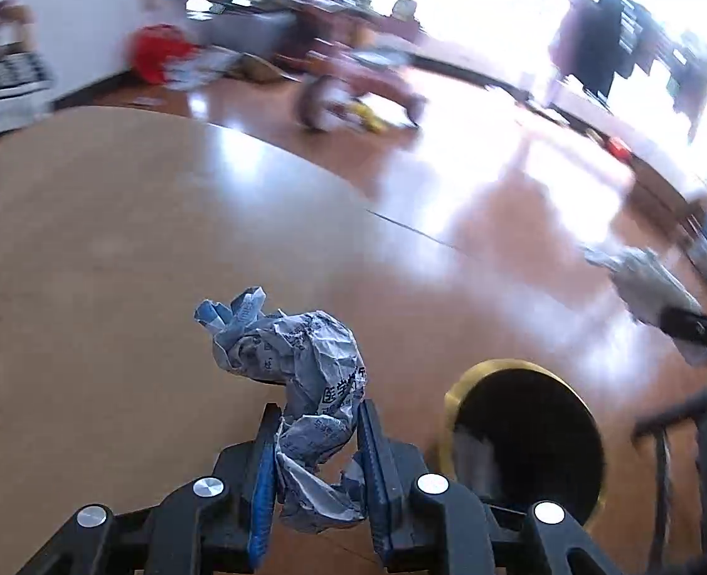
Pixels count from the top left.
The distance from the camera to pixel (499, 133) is 189.4 centimetres.
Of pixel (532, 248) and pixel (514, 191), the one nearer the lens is pixel (532, 248).
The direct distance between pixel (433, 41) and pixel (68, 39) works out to 254.5 centimetres.
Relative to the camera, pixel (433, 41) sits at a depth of 259.2 centimetres.
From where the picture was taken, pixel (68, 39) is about 118.7 centimetres away.
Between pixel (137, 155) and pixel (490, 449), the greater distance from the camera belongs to pixel (490, 449).
